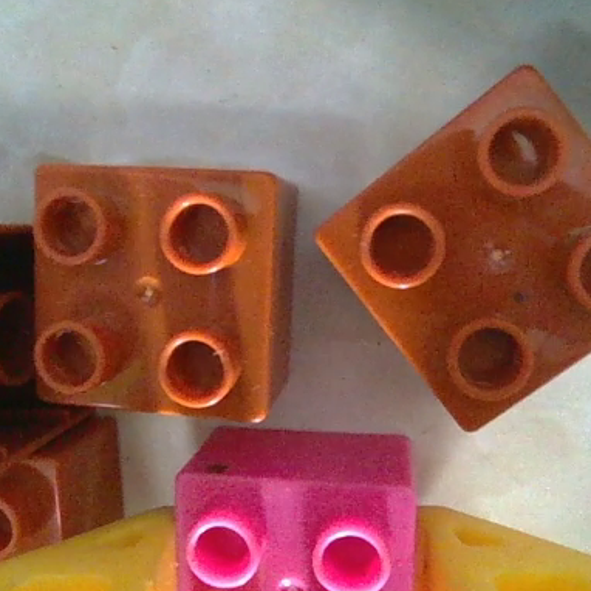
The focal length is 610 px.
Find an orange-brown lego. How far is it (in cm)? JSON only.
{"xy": [502, 254], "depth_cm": 6.9}
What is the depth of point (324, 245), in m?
0.073
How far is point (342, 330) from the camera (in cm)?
9.4
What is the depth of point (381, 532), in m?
0.078
